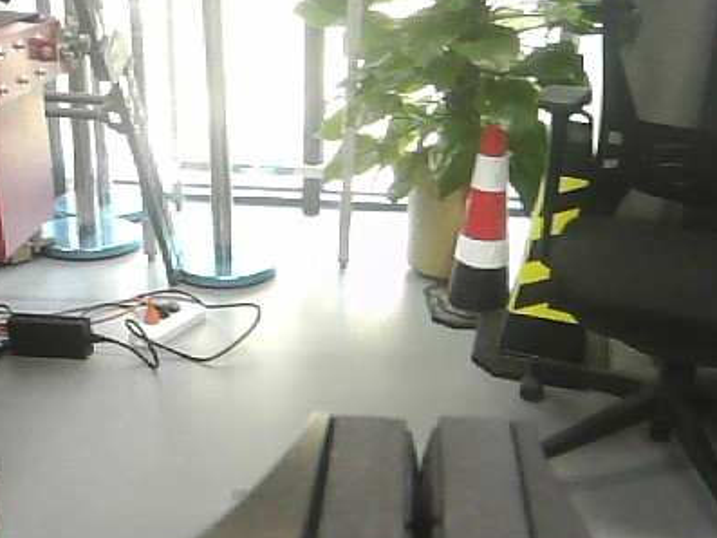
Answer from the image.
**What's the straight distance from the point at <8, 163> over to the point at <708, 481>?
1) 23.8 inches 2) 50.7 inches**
2) 50.7 inches

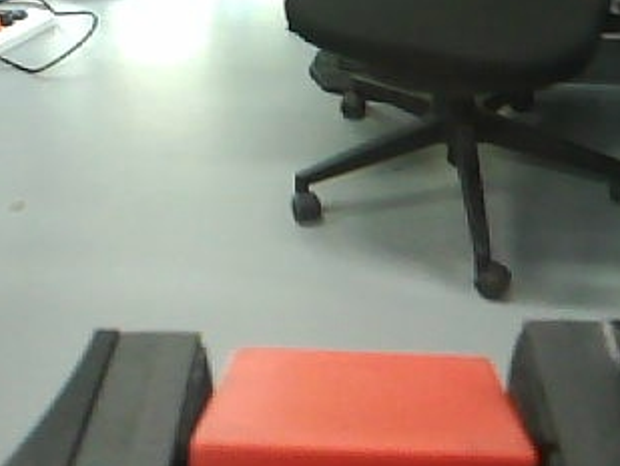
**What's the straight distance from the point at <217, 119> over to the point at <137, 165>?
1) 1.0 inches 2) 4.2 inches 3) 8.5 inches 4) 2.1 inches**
3) 8.5 inches

